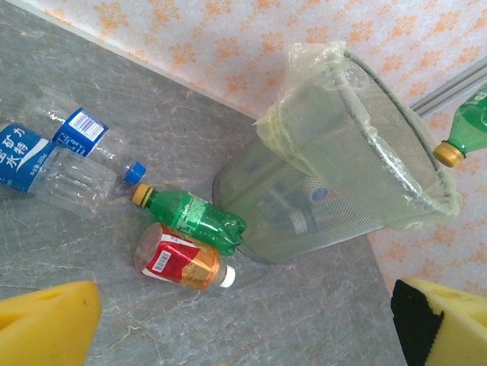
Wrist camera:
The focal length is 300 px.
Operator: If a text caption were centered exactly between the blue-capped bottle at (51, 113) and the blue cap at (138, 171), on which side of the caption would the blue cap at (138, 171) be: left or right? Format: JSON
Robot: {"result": "right"}
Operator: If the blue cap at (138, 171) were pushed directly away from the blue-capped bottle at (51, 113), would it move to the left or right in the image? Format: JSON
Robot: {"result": "right"}
